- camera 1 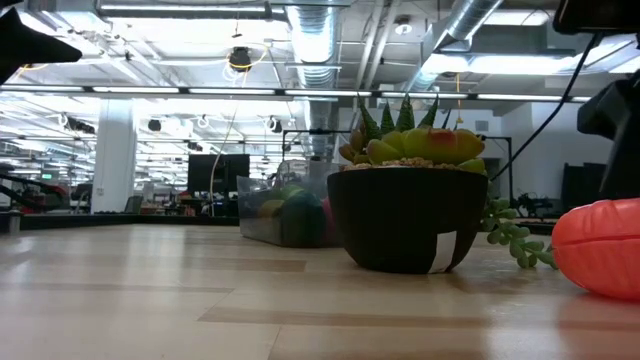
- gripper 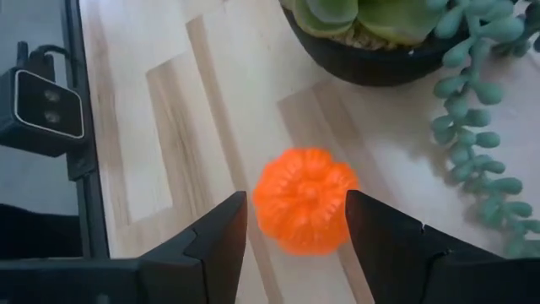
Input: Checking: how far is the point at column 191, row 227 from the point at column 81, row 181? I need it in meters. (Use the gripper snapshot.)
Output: about 0.180 meters
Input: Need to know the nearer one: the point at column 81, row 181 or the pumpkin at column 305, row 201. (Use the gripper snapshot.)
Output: the pumpkin at column 305, row 201
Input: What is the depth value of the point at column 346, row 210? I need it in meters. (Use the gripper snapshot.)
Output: about 0.105 meters
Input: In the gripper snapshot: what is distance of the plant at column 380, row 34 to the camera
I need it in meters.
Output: about 0.101 meters
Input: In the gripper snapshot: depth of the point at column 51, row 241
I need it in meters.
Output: about 0.200 meters
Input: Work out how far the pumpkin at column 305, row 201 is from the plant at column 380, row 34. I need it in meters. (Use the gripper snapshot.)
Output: about 0.073 meters
